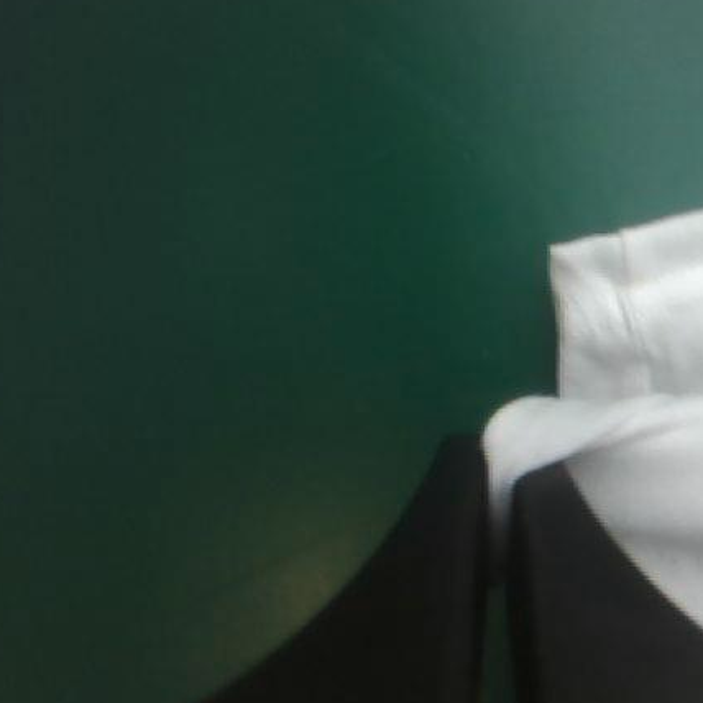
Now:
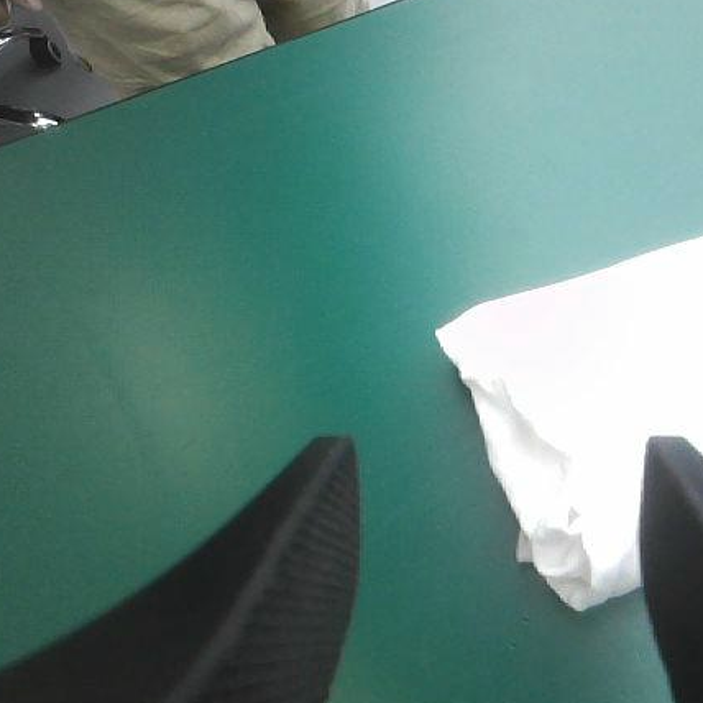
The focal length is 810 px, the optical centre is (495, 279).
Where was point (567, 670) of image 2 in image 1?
out of view
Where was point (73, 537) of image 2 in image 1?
out of view
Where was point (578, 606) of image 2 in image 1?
out of view
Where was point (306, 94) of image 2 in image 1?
out of view
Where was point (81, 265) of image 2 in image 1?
out of view
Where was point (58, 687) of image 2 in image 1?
on the gripper
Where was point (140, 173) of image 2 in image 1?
out of view
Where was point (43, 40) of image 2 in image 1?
out of view
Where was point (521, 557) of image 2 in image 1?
out of view
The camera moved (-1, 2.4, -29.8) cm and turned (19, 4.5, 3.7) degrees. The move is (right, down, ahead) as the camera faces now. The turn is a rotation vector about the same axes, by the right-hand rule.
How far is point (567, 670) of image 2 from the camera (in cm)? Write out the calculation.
Same point in image 1: out of view, so can't triangulate
Estimated depth ≈ 39.4 cm
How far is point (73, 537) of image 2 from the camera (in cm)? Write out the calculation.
Same point in image 1: out of view, so can't triangulate
Estimated depth ≈ 45.0 cm
